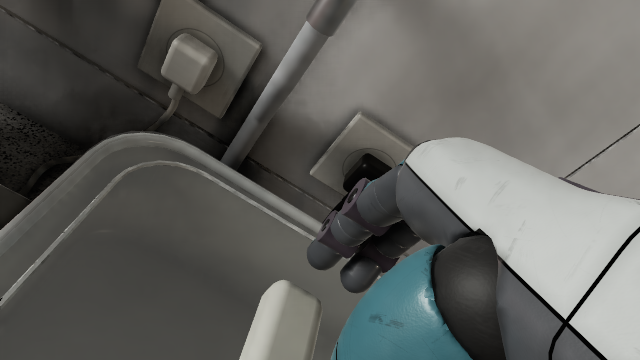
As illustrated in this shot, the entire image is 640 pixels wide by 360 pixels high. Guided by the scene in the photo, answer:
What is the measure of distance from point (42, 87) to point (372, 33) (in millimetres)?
321

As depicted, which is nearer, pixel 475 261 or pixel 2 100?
pixel 475 261

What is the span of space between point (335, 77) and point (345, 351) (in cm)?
28.3

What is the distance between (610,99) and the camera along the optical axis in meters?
0.330

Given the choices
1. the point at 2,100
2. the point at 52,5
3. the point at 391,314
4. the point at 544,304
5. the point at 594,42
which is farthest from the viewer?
the point at 2,100

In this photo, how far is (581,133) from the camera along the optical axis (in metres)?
0.350

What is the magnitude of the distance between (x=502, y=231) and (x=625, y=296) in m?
0.027

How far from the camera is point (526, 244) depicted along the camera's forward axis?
8.5 centimetres

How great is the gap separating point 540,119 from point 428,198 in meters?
0.273

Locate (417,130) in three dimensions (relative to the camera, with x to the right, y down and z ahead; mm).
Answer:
(84, -43, 375)

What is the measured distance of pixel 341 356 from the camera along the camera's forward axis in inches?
4.19

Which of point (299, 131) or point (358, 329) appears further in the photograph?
point (299, 131)

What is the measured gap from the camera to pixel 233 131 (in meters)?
0.410

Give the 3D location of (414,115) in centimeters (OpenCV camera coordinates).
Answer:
(8.0, -5.5, 36.7)

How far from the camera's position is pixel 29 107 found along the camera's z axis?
437mm

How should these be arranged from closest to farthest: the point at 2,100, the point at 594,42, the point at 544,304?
1. the point at 544,304
2. the point at 594,42
3. the point at 2,100

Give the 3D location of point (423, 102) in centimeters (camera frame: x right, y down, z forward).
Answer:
(8.6, -6.4, 35.8)

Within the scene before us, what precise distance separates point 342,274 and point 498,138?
0.661 feet

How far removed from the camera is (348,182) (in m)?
0.382

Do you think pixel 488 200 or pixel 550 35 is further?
pixel 550 35

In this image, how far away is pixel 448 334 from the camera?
0.292ft

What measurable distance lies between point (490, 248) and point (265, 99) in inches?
10.62

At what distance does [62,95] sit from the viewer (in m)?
0.420
